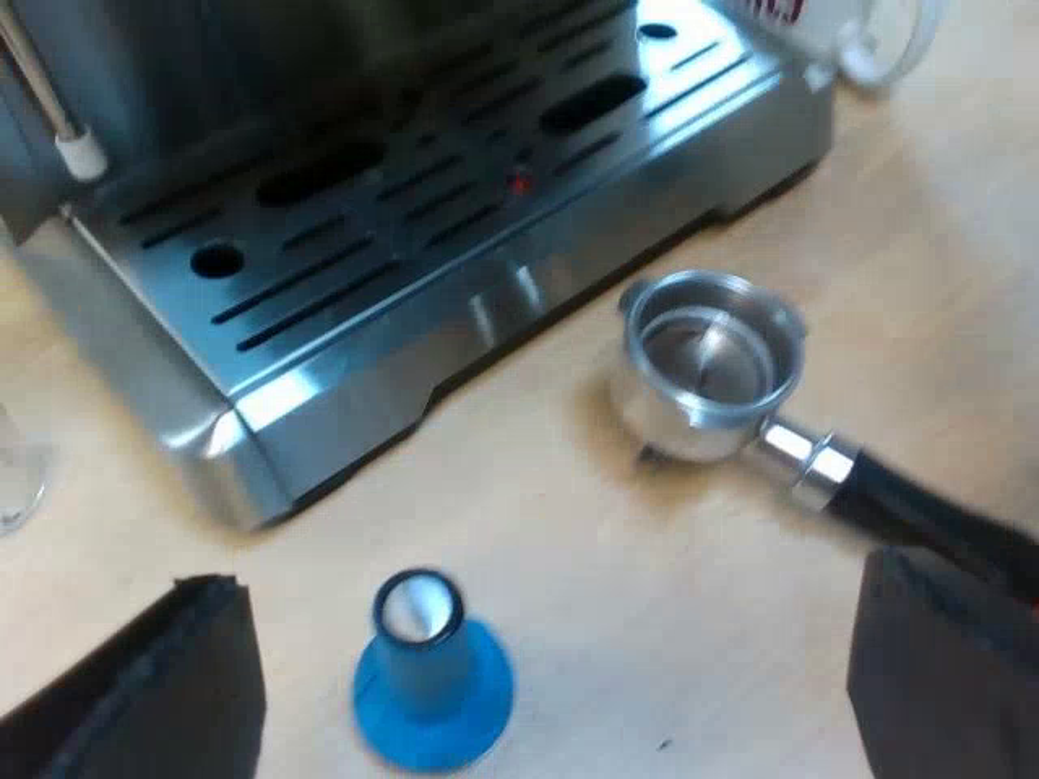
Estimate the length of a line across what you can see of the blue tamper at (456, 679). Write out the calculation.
Real size ≈ 4.8 cm
Opposite edges: (363, 654), (512, 694)
Apparent size = √((512 - 363)² + (694 - 654)²) = 154 px
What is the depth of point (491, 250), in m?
0.359
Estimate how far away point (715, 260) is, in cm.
43.5
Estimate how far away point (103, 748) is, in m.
0.080
